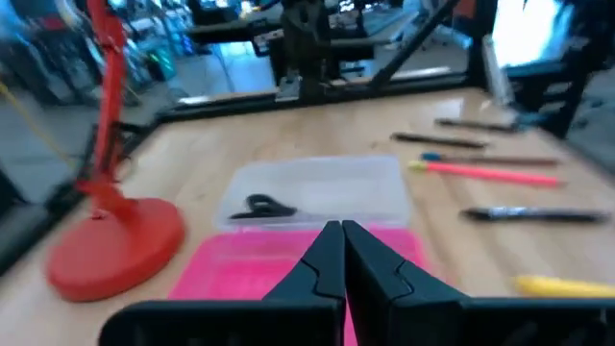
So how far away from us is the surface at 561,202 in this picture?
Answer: approx. 14.1 in
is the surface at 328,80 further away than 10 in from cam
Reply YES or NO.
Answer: YES
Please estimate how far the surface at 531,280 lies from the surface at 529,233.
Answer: approx. 2.7 in
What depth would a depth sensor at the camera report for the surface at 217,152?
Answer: approx. 23.3 in
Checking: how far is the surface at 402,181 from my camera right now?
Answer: approx. 16.9 in
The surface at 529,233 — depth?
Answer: approx. 12.9 in
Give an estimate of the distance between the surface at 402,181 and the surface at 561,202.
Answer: approx. 7.2 in
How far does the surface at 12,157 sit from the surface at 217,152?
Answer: approx. 150.8 in
